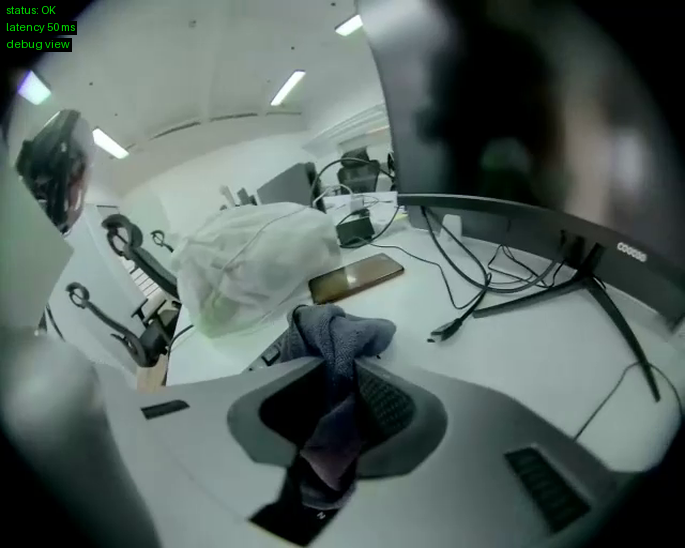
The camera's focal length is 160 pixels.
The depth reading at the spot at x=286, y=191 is 69 centimetres.
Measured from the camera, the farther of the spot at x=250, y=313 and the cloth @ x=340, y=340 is the spot at x=250, y=313.
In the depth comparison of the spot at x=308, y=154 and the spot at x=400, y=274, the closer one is the spot at x=400, y=274.
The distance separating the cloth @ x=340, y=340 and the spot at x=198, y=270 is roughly 24 centimetres.
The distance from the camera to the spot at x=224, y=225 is 22 centimetres.
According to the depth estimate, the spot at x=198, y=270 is 20 centimetres from the camera.
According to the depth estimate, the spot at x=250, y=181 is 316 centimetres from the camera.
